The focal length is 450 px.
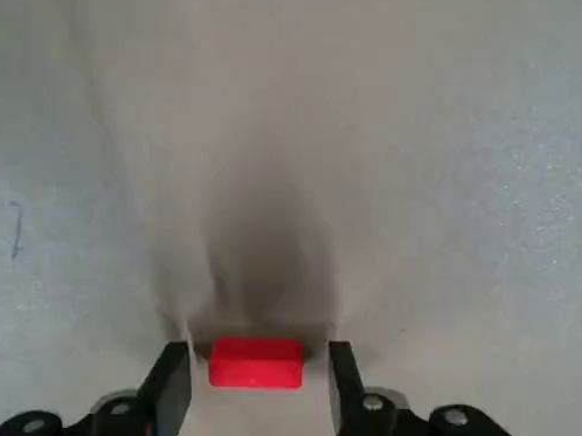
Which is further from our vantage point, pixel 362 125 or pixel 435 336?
pixel 435 336

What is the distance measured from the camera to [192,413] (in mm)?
172

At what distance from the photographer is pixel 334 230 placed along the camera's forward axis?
14.9 centimetres

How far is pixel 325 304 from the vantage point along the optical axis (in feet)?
0.516

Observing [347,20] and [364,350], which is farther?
[364,350]

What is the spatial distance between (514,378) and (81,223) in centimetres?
16.1

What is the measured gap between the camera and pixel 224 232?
150mm

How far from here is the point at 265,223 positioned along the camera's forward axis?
14.9 centimetres

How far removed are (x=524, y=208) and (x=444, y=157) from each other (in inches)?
1.24

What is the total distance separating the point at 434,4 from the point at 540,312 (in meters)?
0.108

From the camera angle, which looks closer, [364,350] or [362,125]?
[362,125]

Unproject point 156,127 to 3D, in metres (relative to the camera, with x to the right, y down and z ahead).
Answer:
(-0.042, -0.028, 0.140)

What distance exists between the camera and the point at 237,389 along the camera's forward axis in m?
0.169

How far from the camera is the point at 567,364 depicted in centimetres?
16.2

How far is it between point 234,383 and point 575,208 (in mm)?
125

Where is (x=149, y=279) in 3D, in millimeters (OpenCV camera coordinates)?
(-49, 21, 156)

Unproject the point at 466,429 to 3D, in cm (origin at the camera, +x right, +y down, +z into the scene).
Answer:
(3.7, 4.5, 9.7)

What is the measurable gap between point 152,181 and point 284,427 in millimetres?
104

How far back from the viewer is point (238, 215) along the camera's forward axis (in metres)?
0.148

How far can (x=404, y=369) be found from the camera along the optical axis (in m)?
0.164
